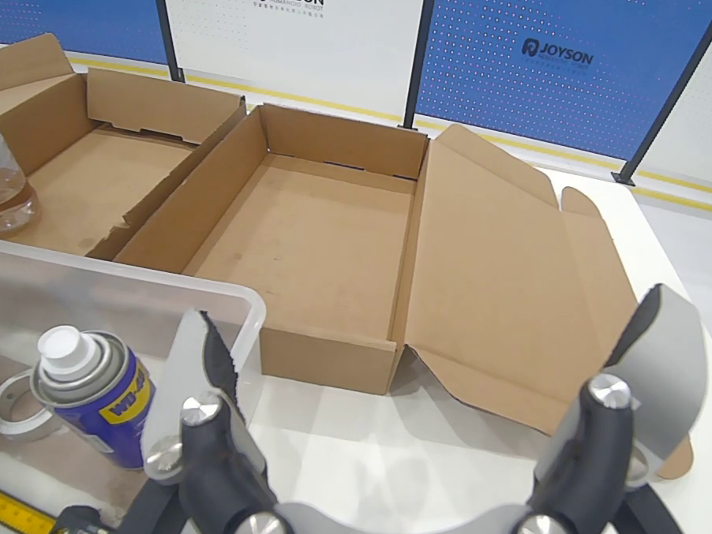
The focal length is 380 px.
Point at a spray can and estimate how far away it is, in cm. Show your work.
Pixel: (88, 376)
Edge pixels: (70, 426), (132, 352)
Apparent span = √((132 − 70)² + (426 − 352)²) = 97 px
True span ≈ 4.6 cm
Distance = focal length × true span ÷ apparent span = 380 × 4.6 ÷ 97 = 18.0 cm
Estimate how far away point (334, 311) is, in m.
0.343
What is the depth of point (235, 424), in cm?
8.0
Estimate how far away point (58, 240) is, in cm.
34.3
